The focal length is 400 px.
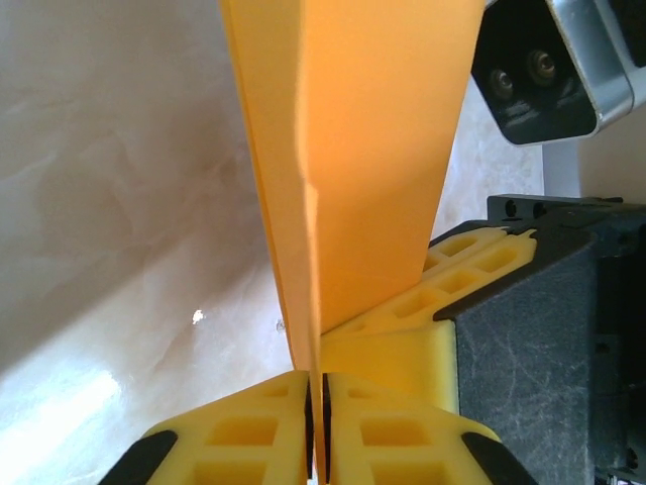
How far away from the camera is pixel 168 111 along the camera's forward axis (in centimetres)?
12.1

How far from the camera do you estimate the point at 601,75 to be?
0.090 meters

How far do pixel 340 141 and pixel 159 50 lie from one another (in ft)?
0.238

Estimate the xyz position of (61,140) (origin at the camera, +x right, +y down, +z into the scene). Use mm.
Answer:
(-65, -27, 100)

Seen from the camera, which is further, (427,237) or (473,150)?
(473,150)

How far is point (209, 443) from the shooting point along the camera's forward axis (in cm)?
6.2

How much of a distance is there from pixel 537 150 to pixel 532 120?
40.8 centimetres

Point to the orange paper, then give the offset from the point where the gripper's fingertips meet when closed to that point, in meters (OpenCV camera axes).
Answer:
(373,152), offset (0.012, -0.054, -0.009)

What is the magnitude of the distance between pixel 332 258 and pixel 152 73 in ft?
0.255

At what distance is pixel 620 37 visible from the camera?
8.6cm

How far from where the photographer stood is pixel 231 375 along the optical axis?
148 mm

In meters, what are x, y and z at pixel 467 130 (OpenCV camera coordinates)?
(0.115, -0.087, 0.299)

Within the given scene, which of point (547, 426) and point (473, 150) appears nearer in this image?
point (547, 426)

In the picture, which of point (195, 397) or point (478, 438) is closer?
point (478, 438)

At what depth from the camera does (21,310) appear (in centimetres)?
9.7

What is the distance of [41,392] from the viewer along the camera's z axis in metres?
0.102

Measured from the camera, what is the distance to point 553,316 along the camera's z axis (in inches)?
3.40

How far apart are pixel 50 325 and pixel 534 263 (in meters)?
0.119
